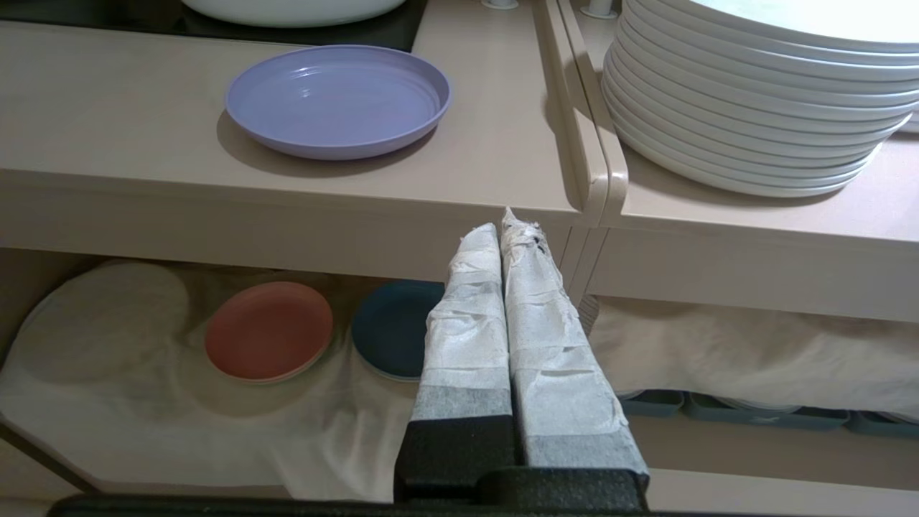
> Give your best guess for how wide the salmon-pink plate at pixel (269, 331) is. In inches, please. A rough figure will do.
8 inches
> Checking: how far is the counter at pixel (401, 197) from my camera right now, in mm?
344 millimeters
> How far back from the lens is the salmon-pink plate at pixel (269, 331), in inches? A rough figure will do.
29 inches
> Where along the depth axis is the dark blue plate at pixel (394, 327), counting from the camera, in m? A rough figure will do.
0.75 meters
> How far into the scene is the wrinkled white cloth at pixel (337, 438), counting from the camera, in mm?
672 millimeters
